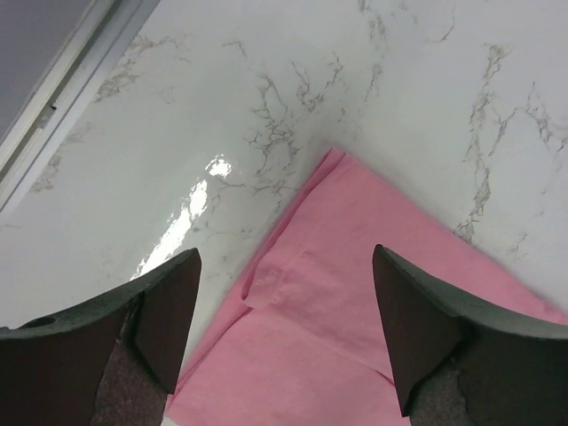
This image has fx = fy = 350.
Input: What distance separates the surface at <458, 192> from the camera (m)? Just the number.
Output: 0.250
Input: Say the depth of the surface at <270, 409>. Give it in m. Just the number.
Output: 0.261
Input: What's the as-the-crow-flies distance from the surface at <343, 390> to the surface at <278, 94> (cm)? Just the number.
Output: 22.2
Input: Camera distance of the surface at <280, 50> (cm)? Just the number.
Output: 22.5
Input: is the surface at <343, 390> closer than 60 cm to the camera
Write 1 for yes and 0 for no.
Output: 1
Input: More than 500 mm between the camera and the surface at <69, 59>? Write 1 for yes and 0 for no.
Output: 0
